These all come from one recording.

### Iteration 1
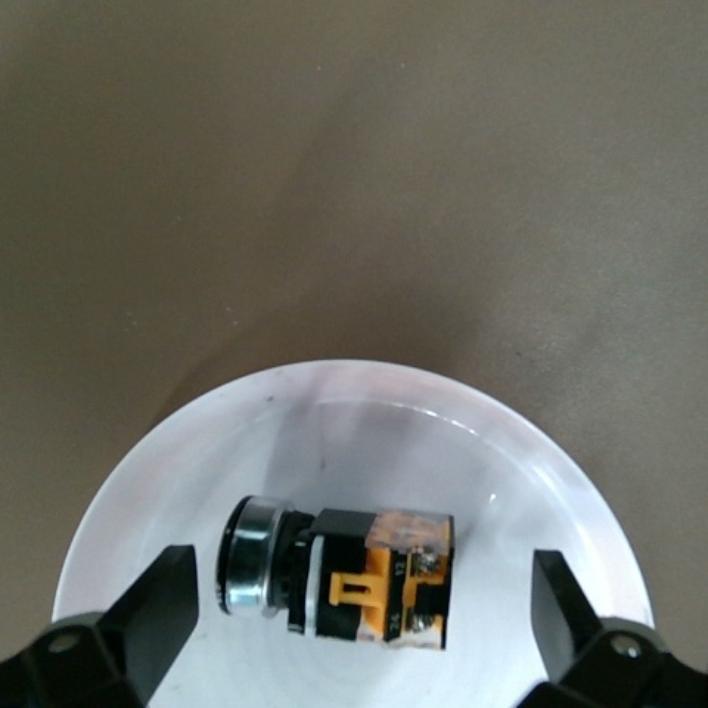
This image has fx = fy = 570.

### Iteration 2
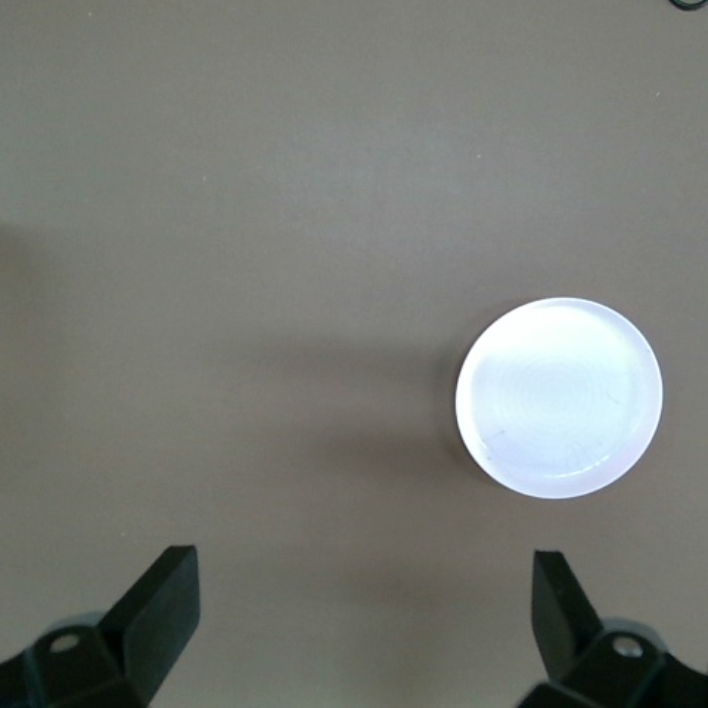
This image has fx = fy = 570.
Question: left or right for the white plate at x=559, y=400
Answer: right

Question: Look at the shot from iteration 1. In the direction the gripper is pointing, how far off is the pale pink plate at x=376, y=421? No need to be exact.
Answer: 1 in

